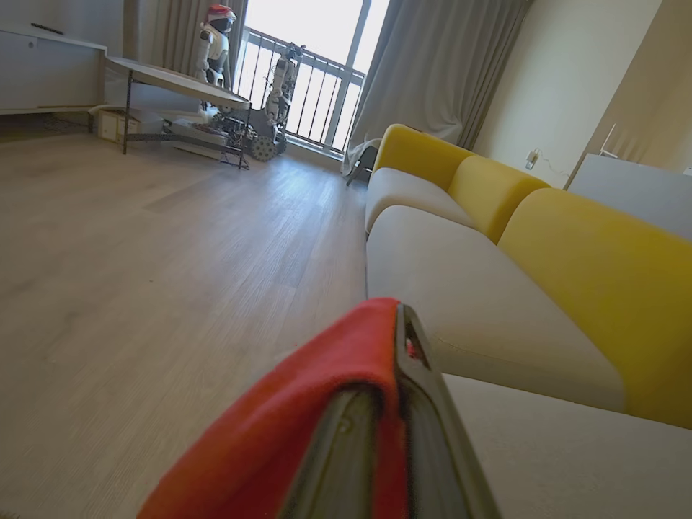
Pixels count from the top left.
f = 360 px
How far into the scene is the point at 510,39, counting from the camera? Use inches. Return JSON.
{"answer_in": 136.1}
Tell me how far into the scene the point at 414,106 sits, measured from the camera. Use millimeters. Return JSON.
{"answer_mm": 3627}
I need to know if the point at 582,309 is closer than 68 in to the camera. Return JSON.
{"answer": true}
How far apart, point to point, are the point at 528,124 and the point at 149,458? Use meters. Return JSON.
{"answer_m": 2.870}
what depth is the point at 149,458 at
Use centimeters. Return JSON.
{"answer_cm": 66.7}
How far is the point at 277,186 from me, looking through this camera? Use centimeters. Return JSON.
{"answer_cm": 260.7}
